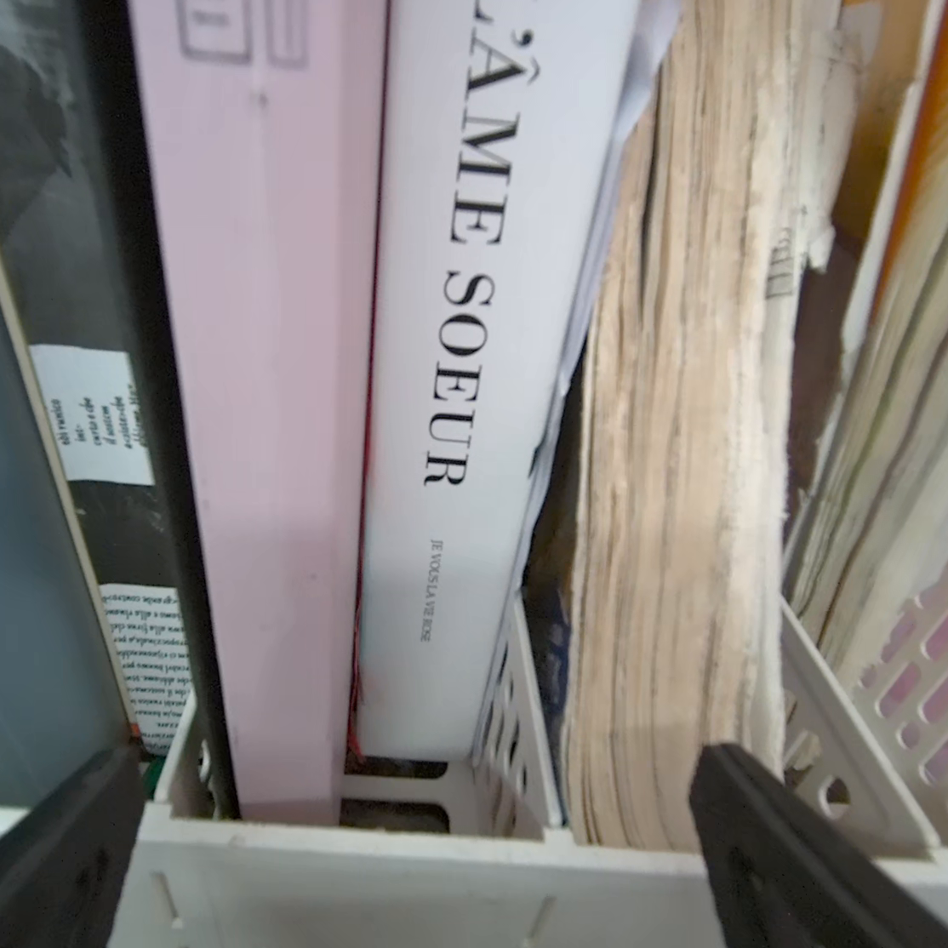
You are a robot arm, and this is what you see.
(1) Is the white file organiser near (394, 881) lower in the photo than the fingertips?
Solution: Yes.
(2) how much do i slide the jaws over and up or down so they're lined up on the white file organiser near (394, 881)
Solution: Move 4 mm left and 37 mm down.
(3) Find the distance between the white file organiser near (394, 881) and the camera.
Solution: About 117 mm from the camera.
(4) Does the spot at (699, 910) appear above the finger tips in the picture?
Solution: No.
